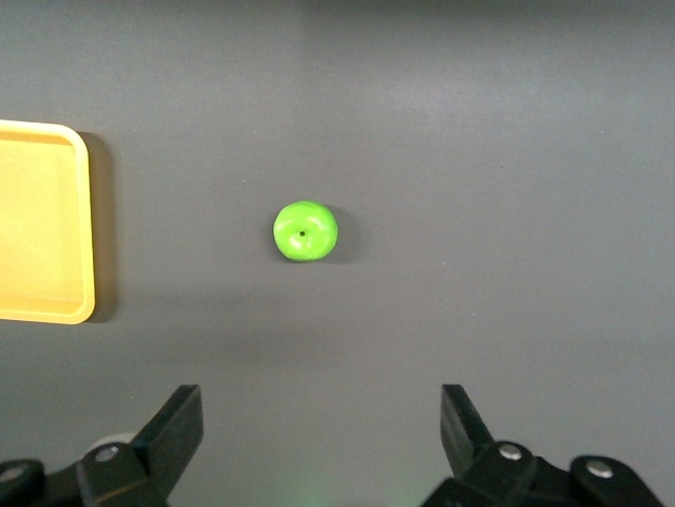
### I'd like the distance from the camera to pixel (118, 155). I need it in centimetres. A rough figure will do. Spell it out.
Fifty-four centimetres

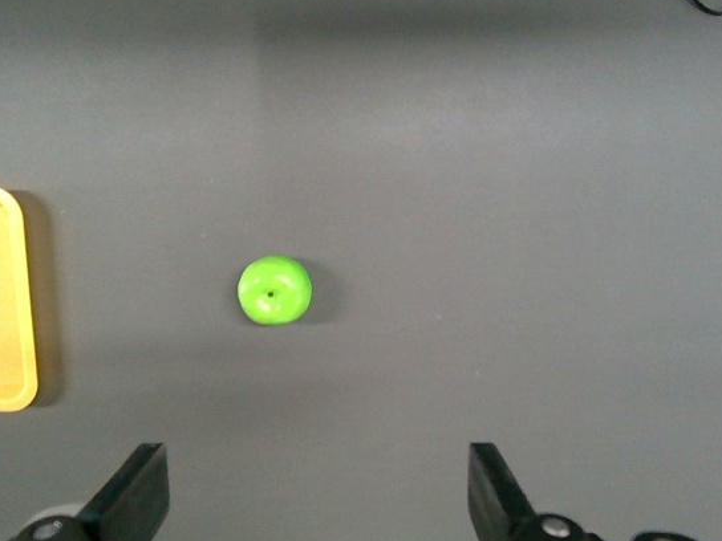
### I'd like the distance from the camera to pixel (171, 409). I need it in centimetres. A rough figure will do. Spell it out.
Sixty-two centimetres

